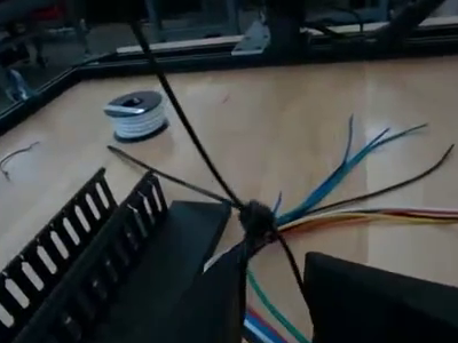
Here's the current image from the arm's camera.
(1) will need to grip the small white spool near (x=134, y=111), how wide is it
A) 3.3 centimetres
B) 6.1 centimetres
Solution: B)
